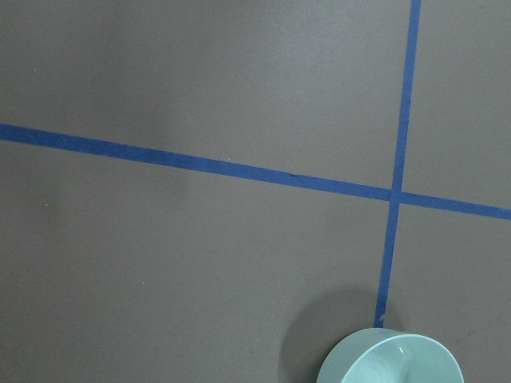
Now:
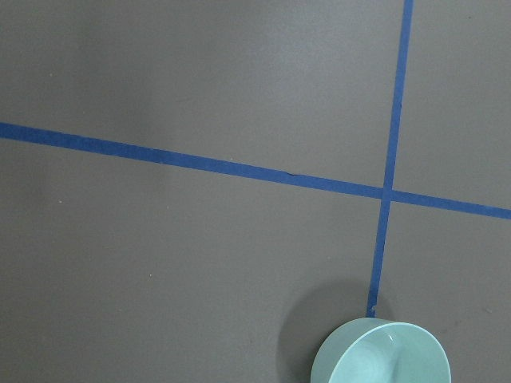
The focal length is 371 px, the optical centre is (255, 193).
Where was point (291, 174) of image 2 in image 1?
[292, 175]
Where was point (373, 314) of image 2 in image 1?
[381, 324]
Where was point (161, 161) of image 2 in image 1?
[154, 161]
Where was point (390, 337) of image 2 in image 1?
[401, 350]
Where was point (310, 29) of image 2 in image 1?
[312, 20]
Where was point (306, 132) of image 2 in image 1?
[308, 130]
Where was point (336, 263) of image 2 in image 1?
[342, 270]
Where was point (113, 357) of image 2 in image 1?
[103, 371]
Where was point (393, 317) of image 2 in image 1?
[403, 327]
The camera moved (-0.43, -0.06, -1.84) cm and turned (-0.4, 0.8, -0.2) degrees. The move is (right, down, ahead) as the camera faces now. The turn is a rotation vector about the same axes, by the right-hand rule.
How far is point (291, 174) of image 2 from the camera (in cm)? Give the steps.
Match in image 1: (292, 175)
Lens distortion: small
Corrected for the turn = (292, 175) rotated by (0.4, -0.8, 0.2) degrees = (287, 173)
Shift in x = 287 - 291 = -4 px, too small to triangulate
Estimated depth ≈ 30.8 cm
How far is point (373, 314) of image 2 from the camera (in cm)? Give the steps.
Match in image 1: (381, 324)
Lens distortion: small
Corrected for the turn = (381, 324) rotated by (0.4, -0.8, 0.2) degrees = (375, 321)
Shift in y = 321 - 314 = 7 px, too small to triangulate
Estimated depth ≈ 33.7 cm
